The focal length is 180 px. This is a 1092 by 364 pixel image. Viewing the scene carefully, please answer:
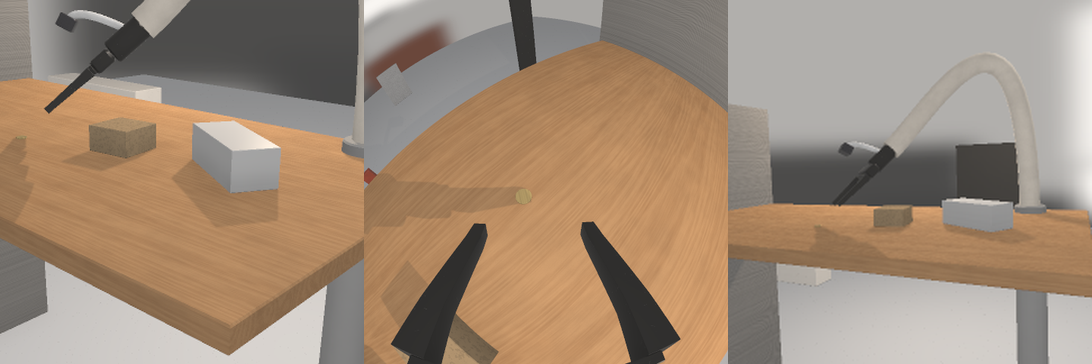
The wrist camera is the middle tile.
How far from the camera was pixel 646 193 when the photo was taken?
20.3cm

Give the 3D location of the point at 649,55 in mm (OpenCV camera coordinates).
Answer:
(341, -399, 405)

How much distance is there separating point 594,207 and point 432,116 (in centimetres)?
190.3

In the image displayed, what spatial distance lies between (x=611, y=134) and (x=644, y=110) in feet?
0.366

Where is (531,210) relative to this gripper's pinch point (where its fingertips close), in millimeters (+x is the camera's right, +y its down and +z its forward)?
(-6, -6, 62)

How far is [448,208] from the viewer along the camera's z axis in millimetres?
196

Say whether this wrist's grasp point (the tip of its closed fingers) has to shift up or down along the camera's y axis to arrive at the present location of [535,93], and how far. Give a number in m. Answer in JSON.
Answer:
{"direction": "up", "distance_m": 0.201}

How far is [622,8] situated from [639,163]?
1.748 feet

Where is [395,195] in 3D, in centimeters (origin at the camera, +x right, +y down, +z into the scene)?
(-23.1, 2.1, 20.5)

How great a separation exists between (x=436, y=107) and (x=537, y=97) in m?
1.845

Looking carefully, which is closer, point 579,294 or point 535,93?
point 579,294

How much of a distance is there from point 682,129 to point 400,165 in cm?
51.3

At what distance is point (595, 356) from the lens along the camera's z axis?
116 millimetres

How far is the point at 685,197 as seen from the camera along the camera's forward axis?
7.80 inches

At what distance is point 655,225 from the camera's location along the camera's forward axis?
0.183m

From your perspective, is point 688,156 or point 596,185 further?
point 688,156

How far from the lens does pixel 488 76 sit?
5.864ft

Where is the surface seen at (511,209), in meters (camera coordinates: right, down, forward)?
(-0.040, 0.031, 0.196)

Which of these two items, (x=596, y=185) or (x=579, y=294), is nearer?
(x=579, y=294)

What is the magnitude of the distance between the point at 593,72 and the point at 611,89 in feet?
0.247

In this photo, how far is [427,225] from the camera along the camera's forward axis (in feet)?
0.608

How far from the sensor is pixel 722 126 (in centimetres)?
27.9

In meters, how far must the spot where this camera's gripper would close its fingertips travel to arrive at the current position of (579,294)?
0.089

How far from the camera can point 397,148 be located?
1308mm
